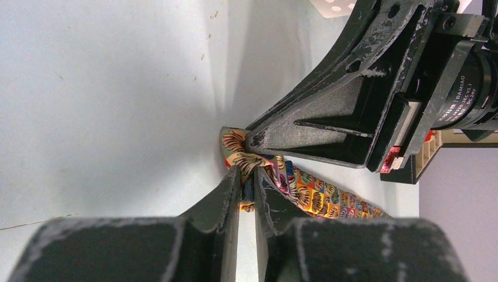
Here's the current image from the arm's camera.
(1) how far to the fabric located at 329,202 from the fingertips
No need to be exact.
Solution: 14cm.
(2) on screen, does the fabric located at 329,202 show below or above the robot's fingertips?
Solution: Below.
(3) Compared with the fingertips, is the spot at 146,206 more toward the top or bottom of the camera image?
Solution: Bottom.
